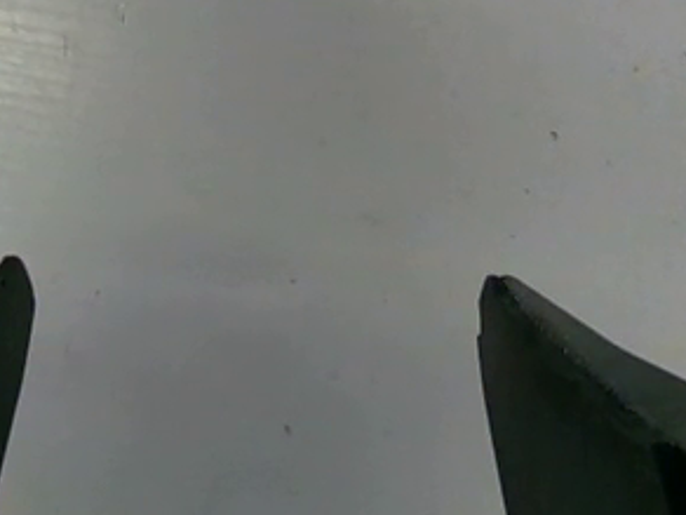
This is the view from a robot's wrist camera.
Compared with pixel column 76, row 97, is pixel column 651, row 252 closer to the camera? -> no
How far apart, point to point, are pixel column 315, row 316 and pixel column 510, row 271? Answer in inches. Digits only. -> 2.9
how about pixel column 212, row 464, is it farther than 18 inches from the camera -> no
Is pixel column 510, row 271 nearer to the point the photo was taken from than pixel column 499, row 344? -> no
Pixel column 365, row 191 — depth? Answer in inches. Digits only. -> 12.6
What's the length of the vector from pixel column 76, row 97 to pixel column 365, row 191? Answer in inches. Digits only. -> 4.0
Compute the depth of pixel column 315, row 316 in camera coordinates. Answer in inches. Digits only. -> 12.5
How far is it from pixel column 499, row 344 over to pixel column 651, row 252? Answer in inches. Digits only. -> 9.3
